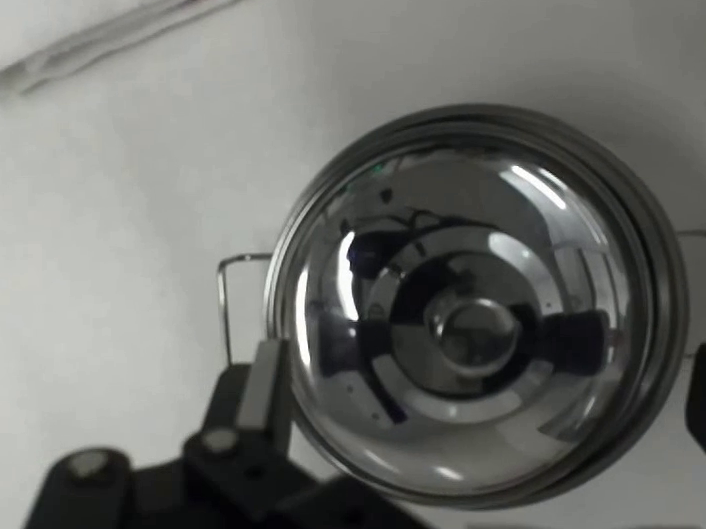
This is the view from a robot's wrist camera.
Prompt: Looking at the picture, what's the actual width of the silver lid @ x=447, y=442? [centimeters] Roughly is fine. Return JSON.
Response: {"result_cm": 10}

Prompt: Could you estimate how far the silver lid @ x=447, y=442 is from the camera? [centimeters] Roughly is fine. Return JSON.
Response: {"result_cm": 18}

